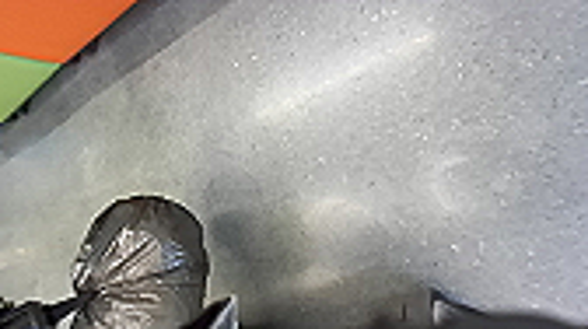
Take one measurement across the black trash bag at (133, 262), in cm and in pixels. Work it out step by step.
Real size ≈ 20.0 cm
Edges: (78, 262), (204, 262)
Apparent size = 204 - 78 = 126 px
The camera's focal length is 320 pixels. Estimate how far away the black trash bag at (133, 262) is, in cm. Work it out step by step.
Distance = focal length × real size / apparent size = 320 × 20.0 / 126 = 50.8 cm
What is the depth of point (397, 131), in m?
0.68
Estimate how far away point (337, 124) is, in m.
0.74
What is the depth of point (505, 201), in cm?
58.7
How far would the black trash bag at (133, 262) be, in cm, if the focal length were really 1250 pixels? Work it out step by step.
Distance = focal length × real size / apparent size = 1250 × 20.0 / 126 = 198.4 cm
